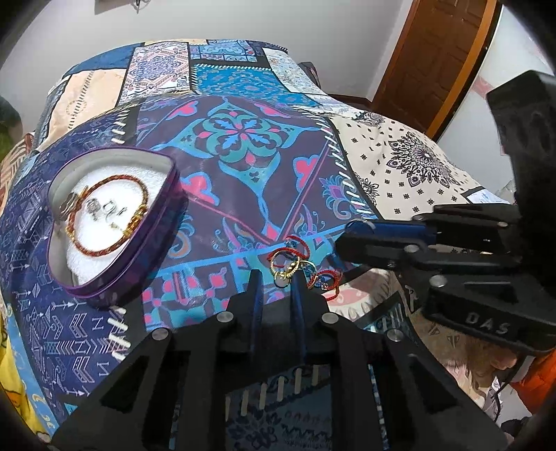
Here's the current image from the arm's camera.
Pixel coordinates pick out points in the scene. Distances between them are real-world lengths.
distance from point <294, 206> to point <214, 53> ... 566 mm
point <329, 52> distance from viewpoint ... 1238 mm
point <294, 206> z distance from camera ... 163 mm
